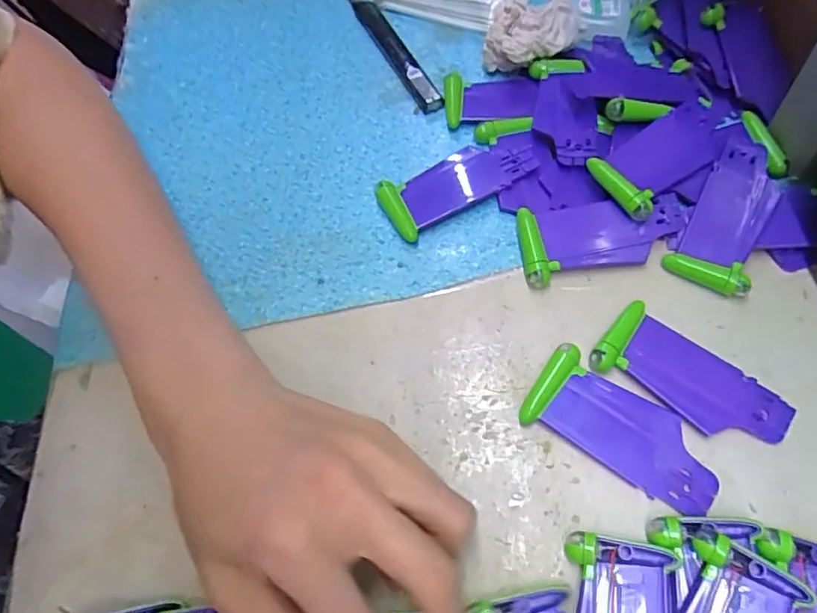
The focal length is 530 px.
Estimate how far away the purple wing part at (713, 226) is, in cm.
29.1
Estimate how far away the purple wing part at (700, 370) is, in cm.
25.4
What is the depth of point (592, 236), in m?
0.282
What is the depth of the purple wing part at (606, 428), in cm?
24.6
